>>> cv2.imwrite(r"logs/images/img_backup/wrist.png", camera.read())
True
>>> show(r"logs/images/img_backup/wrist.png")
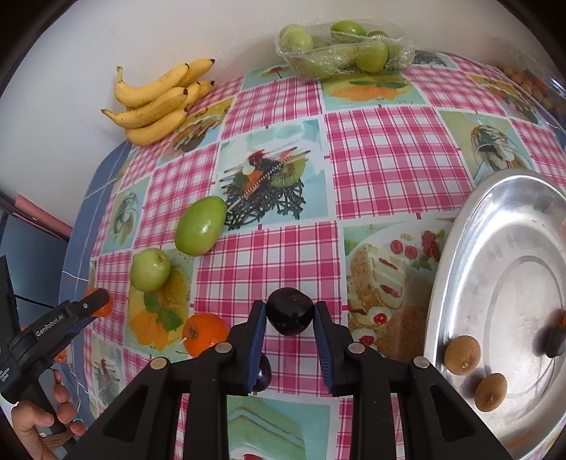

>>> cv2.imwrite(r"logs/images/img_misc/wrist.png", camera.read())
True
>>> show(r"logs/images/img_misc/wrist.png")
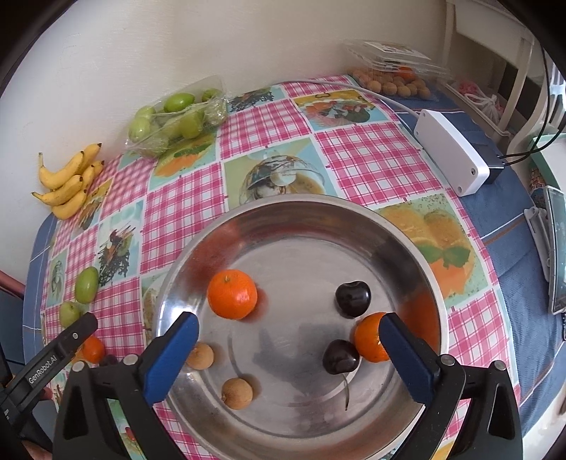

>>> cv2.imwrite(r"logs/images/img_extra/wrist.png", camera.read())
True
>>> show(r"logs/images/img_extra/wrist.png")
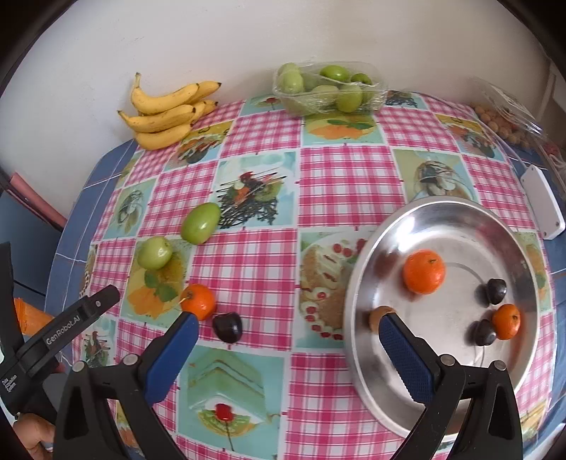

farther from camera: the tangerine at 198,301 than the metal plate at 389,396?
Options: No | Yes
Yes
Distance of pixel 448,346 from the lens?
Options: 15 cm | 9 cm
15 cm
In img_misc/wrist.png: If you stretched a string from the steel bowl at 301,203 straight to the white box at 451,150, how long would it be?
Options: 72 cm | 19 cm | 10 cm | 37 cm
19 cm
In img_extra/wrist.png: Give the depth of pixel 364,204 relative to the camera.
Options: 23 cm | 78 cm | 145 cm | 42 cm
23 cm
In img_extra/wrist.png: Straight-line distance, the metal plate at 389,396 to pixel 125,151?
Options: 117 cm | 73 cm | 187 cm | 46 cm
73 cm
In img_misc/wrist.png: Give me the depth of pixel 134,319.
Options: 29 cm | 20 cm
20 cm
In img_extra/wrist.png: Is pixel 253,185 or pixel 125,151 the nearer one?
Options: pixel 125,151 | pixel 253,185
pixel 253,185
